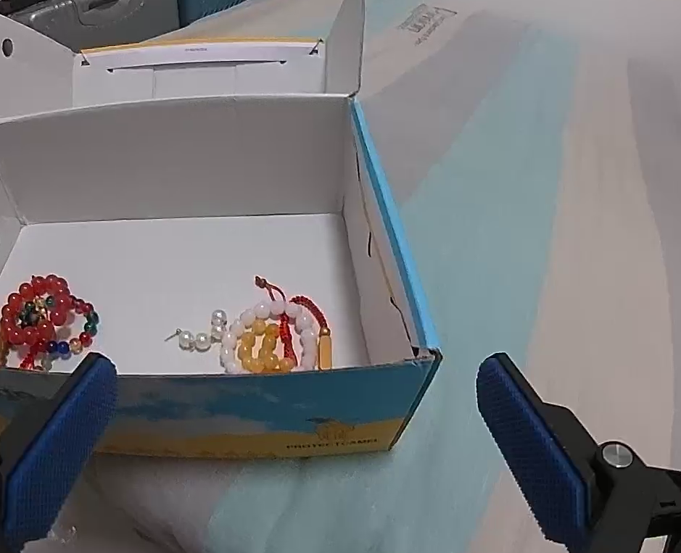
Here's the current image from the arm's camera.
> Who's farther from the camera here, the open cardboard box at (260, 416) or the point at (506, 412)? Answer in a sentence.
Of the two, the open cardboard box at (260, 416) and the point at (506, 412), the farther is the open cardboard box at (260, 416).
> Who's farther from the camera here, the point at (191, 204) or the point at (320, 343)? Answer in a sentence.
Of the two, the point at (191, 204) and the point at (320, 343), the farther is the point at (191, 204).
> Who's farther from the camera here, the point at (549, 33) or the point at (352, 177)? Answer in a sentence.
Of the two, the point at (549, 33) and the point at (352, 177), the farther is the point at (549, 33).
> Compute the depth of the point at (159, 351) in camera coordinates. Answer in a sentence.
Seen from the camera, the point at (159, 351) lies at a depth of 30.2 centimeters.
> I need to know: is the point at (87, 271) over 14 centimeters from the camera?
Yep.
